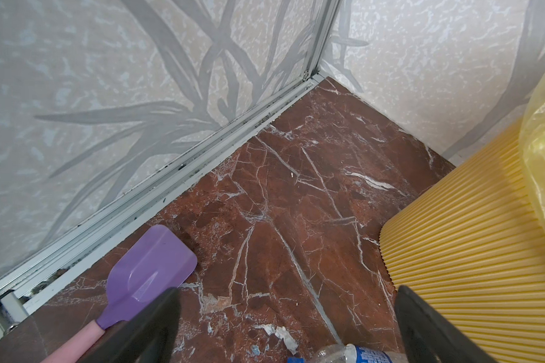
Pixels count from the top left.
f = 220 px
sideways alignment to the blue label at (369, 356) - Right: 9.2 cm
end effector to the purple spatula at (156, 265) axial - 11.8 cm
the purple spatula at (156, 265) lateral offset - Left: 14.6 cm
the blue label at (369, 356) vertical misalignment, end effector frame - Down: 17.8 cm
